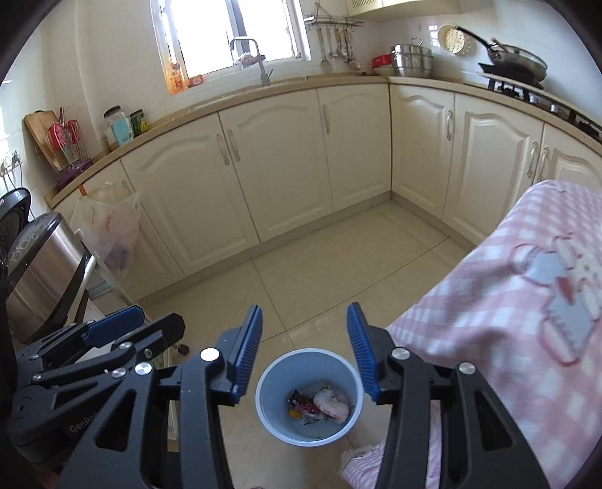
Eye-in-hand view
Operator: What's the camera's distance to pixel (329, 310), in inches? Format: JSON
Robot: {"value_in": 35.8}
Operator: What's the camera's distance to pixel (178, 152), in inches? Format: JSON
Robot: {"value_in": 29.2}
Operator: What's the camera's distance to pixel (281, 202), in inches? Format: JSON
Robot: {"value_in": 42.8}
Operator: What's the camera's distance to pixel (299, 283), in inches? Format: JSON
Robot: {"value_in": 40.9}
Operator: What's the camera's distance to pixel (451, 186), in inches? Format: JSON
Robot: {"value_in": 35.8}
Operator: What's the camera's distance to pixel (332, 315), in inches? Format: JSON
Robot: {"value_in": 35.1}
